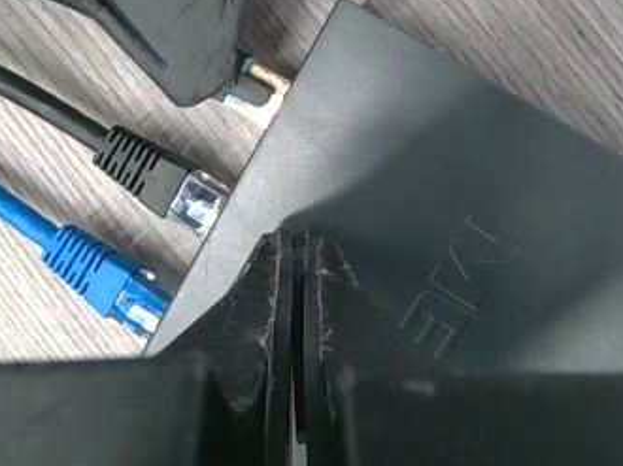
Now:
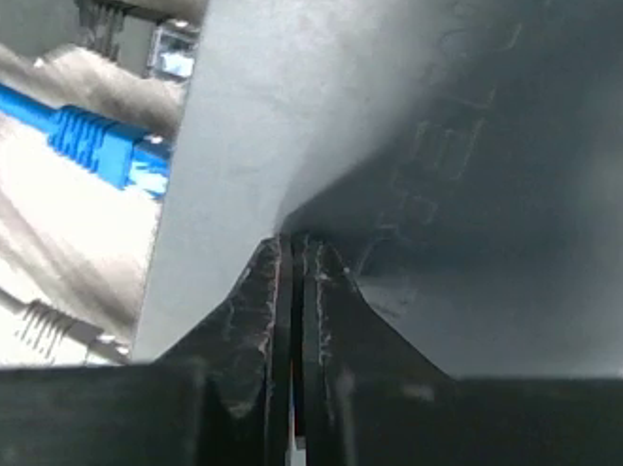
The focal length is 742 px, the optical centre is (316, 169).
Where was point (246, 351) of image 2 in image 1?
on the gripper
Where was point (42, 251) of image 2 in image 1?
out of view
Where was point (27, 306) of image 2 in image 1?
out of view
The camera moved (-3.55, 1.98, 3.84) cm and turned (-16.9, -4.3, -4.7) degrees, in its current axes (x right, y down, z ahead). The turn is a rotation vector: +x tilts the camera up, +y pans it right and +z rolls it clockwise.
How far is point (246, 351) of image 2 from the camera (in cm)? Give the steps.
In image 1: it moves with the camera, so can't triangulate
Depth by eye ≈ 8.7 cm
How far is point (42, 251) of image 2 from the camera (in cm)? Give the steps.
In image 1: out of view, so can't triangulate
Depth by eye ≈ 20.4 cm
